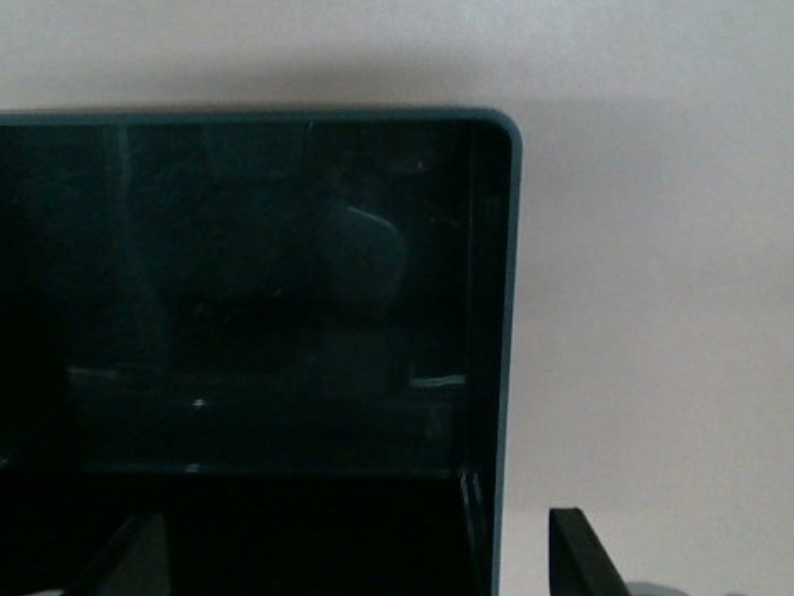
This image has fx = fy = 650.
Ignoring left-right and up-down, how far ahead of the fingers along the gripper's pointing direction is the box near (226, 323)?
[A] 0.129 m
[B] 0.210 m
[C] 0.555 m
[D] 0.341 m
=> [B] 0.210 m
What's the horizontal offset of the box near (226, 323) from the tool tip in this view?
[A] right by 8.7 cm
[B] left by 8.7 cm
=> [B] left by 8.7 cm
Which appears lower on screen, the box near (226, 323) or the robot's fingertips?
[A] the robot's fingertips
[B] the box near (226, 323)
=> [A] the robot's fingertips
